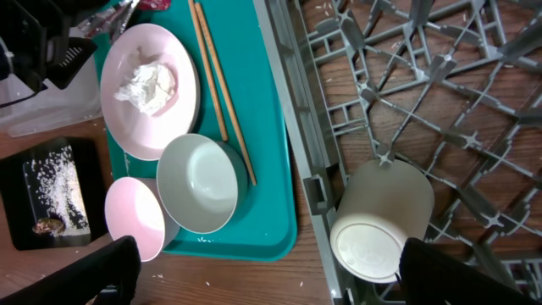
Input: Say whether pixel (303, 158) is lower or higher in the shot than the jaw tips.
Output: higher
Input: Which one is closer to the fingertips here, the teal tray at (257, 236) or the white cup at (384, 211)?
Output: the white cup
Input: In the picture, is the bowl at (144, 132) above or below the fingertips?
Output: above
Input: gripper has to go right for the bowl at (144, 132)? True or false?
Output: false
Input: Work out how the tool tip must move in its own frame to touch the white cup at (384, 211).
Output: right 3.0 inches / down 1.6 inches / forward 3.1 inches
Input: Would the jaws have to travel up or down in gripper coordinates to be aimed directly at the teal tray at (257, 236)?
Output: down
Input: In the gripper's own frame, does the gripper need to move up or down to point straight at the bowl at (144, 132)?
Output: down
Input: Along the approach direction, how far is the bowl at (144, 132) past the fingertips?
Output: 12.2 inches
